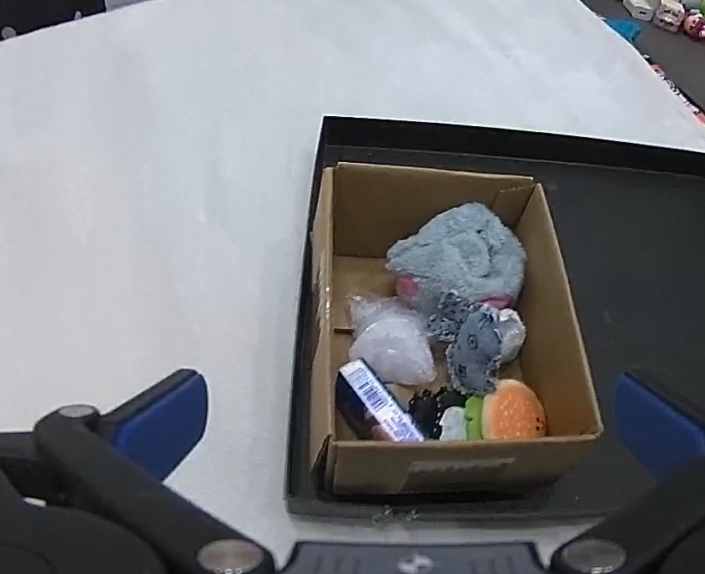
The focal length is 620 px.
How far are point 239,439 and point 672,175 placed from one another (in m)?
0.48

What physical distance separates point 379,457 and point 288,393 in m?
0.13

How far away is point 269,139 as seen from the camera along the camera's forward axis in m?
0.57

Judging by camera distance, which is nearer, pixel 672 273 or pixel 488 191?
pixel 488 191

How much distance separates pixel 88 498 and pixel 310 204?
0.44 meters

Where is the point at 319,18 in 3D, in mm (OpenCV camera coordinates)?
(-43, -318, 696)

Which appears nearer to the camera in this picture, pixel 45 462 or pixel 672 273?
pixel 45 462

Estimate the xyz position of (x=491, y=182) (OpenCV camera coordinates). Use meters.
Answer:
(0.097, -0.072, 0.423)

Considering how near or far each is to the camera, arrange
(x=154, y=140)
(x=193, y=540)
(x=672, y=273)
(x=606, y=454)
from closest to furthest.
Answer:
1. (x=193, y=540)
2. (x=606, y=454)
3. (x=672, y=273)
4. (x=154, y=140)

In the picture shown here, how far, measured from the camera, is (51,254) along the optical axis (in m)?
0.48

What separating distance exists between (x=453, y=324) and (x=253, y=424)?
0.497ft

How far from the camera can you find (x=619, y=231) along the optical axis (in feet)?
1.72

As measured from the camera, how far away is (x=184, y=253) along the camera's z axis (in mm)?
492

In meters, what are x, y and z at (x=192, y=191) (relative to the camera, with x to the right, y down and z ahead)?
(-0.142, -0.081, 0.531)

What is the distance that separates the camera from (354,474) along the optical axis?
0.34m

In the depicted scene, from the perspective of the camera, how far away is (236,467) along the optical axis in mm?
397

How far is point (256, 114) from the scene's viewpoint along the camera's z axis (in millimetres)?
593

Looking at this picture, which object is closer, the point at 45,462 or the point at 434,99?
the point at 45,462

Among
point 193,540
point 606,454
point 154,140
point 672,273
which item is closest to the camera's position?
point 193,540

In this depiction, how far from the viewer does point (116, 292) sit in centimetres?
46.8

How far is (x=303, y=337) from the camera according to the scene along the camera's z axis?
448 millimetres

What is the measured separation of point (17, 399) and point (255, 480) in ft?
0.62

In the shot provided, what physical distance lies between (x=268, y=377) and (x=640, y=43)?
2.389 ft
